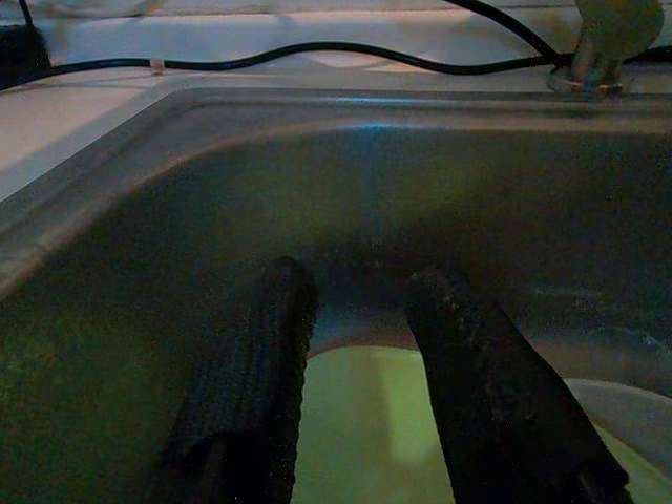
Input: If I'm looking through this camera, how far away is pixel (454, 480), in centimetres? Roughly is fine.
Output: 7 centimetres
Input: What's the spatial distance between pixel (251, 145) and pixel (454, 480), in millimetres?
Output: 191 millimetres
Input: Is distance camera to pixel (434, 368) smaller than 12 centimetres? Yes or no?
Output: yes
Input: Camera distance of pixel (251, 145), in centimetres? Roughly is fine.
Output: 22 centimetres
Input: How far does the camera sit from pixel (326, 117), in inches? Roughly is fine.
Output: 9 inches
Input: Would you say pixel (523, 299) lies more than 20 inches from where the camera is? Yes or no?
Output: no
